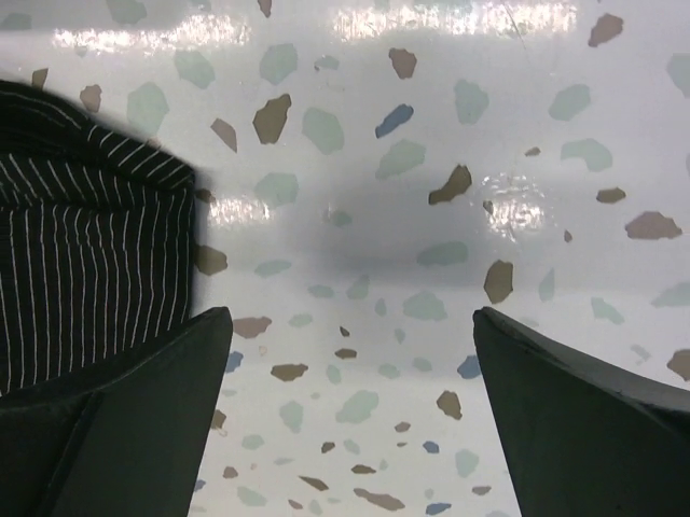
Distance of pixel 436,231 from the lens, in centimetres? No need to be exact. 17cm
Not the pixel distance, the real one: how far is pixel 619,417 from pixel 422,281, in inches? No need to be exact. 5in
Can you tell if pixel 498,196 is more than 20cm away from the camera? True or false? false
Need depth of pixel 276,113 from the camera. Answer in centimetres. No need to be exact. 16cm
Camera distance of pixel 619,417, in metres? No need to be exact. 0.07m
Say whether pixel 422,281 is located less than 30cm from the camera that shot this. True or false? true
